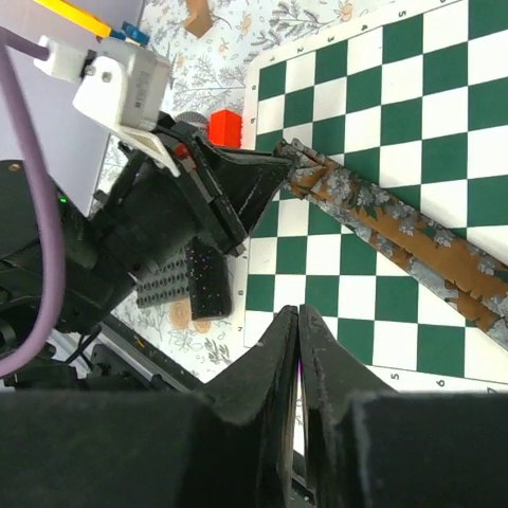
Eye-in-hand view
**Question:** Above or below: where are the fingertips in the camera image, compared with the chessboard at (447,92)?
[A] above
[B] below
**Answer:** B

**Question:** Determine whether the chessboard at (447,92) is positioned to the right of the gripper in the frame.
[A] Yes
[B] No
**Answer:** A

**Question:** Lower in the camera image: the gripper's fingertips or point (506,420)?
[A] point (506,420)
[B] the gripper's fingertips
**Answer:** A

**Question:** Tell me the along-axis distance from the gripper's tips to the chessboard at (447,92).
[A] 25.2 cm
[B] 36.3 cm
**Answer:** A

